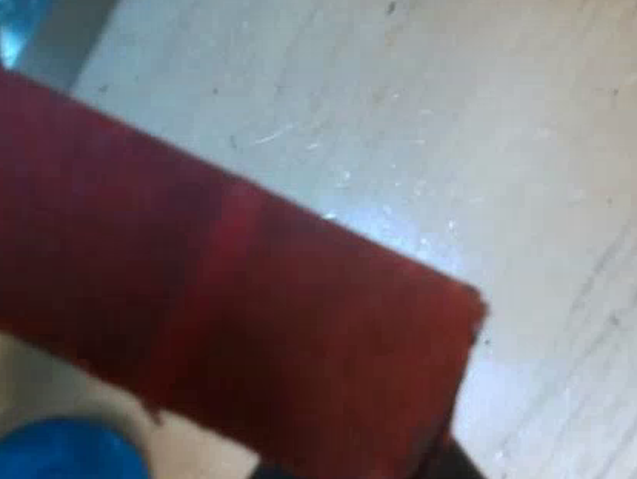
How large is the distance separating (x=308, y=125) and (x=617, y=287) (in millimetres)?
105

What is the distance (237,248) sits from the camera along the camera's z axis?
74mm

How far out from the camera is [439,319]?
77mm

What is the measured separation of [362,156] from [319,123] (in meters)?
0.016

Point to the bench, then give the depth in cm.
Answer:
[599, 150], 28.5 cm

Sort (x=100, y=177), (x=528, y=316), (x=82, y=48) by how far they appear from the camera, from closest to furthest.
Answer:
(x=100, y=177)
(x=82, y=48)
(x=528, y=316)

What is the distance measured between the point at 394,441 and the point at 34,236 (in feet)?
0.108

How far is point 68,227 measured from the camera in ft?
0.239

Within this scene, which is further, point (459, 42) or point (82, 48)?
point (459, 42)

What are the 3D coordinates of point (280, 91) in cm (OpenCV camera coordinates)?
(-1.1, -4.4, 27.4)

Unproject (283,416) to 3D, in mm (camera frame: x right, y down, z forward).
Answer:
(-3, 14, 75)

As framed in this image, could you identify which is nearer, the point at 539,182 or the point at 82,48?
the point at 82,48

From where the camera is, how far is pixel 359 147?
275mm

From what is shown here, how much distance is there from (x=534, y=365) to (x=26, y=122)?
0.738 ft

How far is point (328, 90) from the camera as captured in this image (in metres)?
0.276

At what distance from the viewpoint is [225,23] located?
0.274m

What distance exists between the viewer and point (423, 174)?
0.909 ft

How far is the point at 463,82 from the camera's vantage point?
11.08 inches
